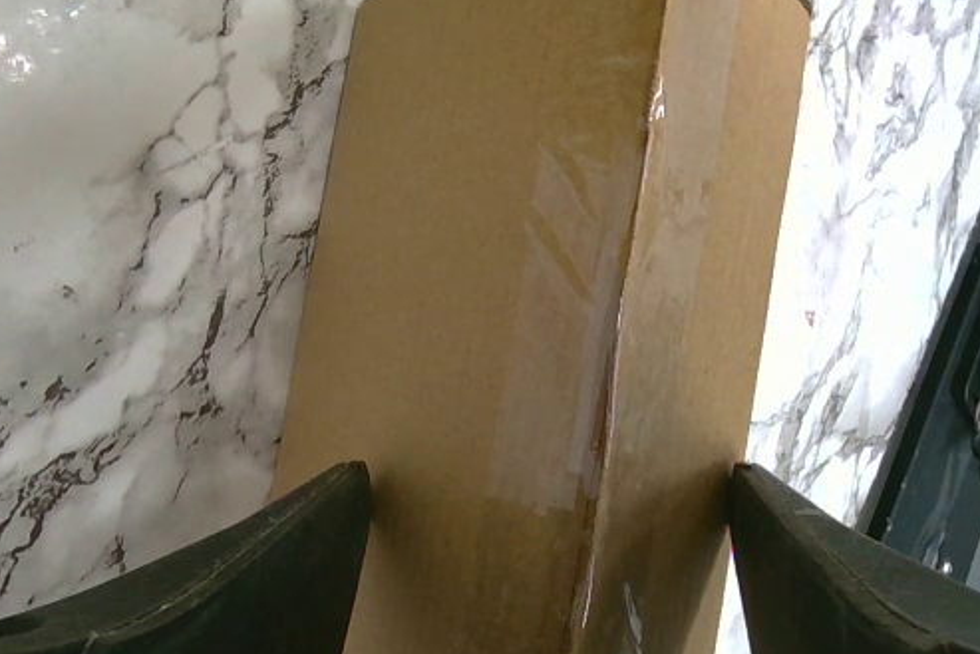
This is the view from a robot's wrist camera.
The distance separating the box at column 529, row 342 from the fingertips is 36 mm.
